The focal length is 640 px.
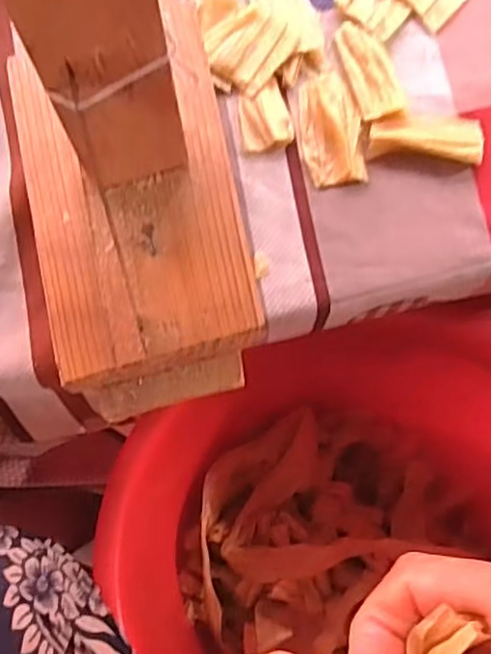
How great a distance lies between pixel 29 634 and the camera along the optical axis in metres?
0.283

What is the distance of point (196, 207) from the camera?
28.1 cm

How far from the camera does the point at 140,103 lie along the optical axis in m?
0.242

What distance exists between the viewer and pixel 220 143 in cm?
29.0

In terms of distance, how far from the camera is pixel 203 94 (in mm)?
297

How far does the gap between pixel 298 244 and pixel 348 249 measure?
0.077 ft

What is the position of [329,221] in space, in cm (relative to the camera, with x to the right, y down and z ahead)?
(3.9, -4.8, 32.2)

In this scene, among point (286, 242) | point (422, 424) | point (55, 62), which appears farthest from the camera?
point (422, 424)

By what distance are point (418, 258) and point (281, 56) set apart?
11.9cm

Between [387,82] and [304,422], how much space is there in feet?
0.914

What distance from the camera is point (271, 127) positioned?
0.330 metres

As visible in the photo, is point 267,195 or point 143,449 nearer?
point 267,195

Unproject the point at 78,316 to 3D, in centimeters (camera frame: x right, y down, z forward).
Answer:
(-7.0, -0.3, 26.9)

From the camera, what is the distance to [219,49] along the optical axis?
0.344 metres

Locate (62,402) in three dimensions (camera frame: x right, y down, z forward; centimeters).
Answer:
(-9.8, 4.1, 33.7)

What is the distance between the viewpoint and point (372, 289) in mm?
311

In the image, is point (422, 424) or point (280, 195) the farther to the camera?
point (422, 424)

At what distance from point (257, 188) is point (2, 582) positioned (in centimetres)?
22.9

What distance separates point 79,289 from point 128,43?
0.316ft

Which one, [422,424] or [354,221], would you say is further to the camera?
[422,424]

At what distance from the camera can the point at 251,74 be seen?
342mm

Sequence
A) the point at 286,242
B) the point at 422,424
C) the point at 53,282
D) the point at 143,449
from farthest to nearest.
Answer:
1. the point at 422,424
2. the point at 143,449
3. the point at 286,242
4. the point at 53,282

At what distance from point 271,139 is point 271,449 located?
281 mm
